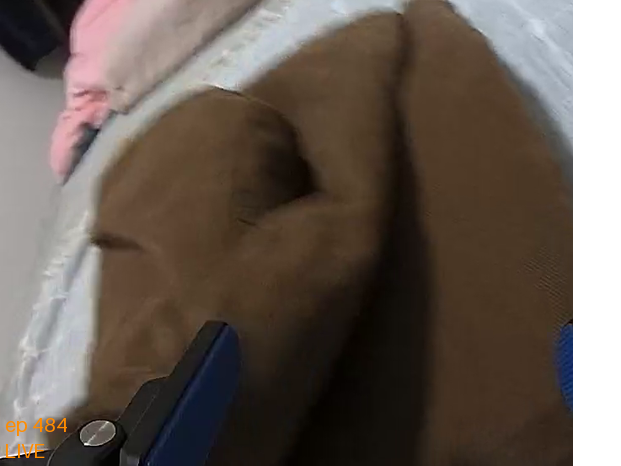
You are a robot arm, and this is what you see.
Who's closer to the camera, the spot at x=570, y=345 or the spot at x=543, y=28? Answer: That's the spot at x=570, y=345.
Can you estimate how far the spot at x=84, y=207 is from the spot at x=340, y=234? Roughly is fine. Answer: ~0.79 m
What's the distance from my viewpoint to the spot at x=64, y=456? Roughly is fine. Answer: Its depth is about 0.08 m.
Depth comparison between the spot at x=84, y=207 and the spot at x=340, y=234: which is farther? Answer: The spot at x=84, y=207 is deeper.
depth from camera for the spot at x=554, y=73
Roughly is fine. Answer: Depth: 0.27 m.
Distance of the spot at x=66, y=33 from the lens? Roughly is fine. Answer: The spot at x=66, y=33 sits about 1.91 m away.
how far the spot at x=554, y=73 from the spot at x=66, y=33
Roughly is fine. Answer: They're about 2.09 m apart.
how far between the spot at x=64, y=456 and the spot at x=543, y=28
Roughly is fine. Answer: It comes to 0.34 m.
